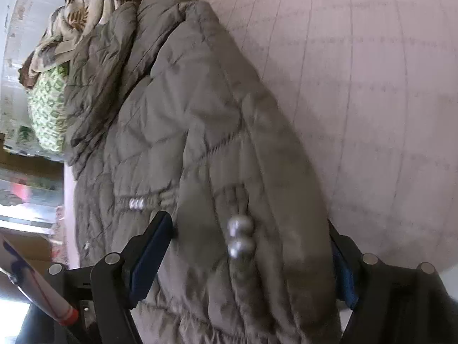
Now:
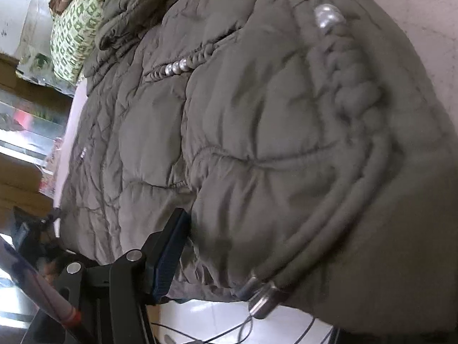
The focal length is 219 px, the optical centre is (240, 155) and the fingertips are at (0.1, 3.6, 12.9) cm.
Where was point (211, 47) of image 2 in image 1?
[158, 198]
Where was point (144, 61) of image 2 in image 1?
[112, 174]
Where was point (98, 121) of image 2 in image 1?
[91, 222]
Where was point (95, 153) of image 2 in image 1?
[97, 254]
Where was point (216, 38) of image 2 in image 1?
[160, 190]
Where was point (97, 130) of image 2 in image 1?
[92, 233]
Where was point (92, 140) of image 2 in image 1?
[91, 240]
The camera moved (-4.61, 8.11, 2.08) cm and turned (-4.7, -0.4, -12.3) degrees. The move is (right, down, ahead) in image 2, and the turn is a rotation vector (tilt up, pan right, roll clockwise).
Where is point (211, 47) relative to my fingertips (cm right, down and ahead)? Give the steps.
Same point in image 1: (158, 198)
Lens distortion: too large to triangulate
Estimated depth ≈ 13.7 cm
Right of the camera ≈ -2.0 cm
Down from the camera ≈ -7.4 cm
From the fingertips = (right, down, depth) − fingertips = (-2.0, -7.4, 13.7) − (0.1, 3.6, 12.9) = (-2.1, -11.0, 0.8) cm
Would the fingertips close on that exact spot? no
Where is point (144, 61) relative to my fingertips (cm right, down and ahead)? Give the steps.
Same point in image 1: (112, 174)
Lens distortion: too large to triangulate
Estimated depth ≈ 22.8 cm
Right of the camera ≈ -11.6 cm
Down from the camera ≈ -11.3 cm
From the fingertips = (right, down, depth) − fingertips = (-11.6, -11.3, 22.8) − (0.1, 3.6, 12.9) = (-11.7, -14.9, 9.9) cm
Would the fingertips close on that exact spot? no
